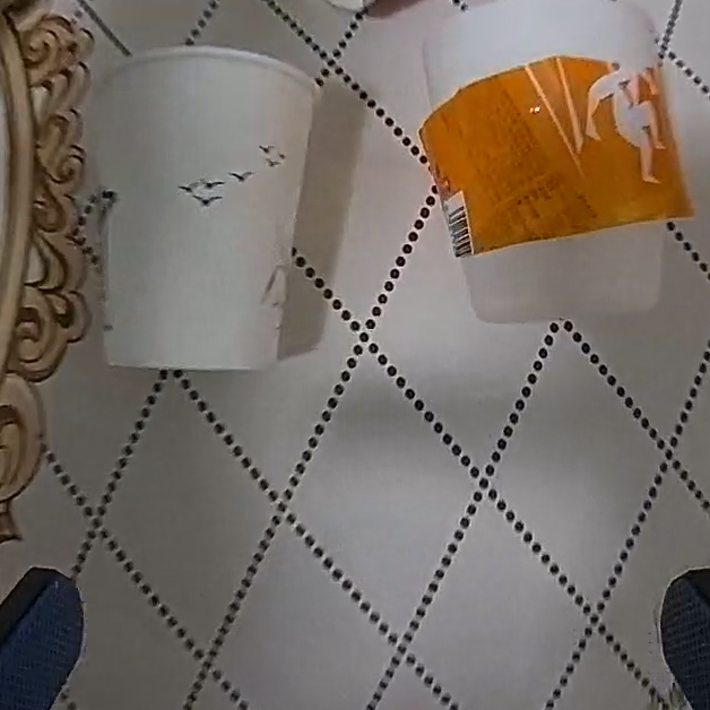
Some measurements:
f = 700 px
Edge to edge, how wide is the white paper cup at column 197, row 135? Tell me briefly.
Somewhere near 7.5 centimetres.
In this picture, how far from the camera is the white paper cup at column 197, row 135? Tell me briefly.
23.3 centimetres.
